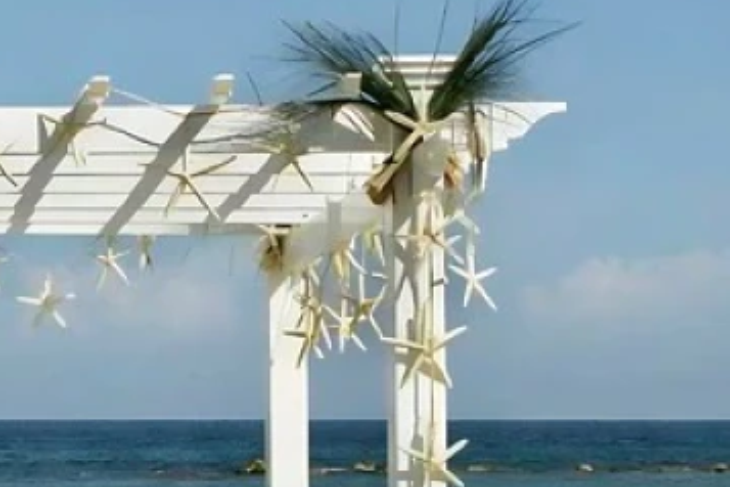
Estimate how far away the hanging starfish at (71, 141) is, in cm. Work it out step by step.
Edge pixels: (38, 122), (92, 122)
Real size ≈ 15.0 cm
Size in the image = 92 - 38 = 54 px
Focal length ≈ 2500 px
Distance from the camera = focal length · real size / size in the image = 2500 · 15.0 / 54 = 694.4 cm
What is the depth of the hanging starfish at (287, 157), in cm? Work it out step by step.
Edge pixels: (275, 127), (312, 191)
Real size ≈ 19.8 cm
Size in the image = √((312 - 275)² + (191 - 127)²) = 74 px
Distance from the camera = focal length · real size / size in the image = 2500 · 19.8 / 74 = 668.9 cm
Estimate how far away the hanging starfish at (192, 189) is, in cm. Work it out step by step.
Edge pixels: (165, 215), (236, 155)
Real size ≈ 26.5 cm
Size in the image = √((236 - 165)² + (215 - 155)²) = 93 px
Distance from the camera = focal length · real size / size in the image = 2500 · 26.5 / 93 = 712.4 cm
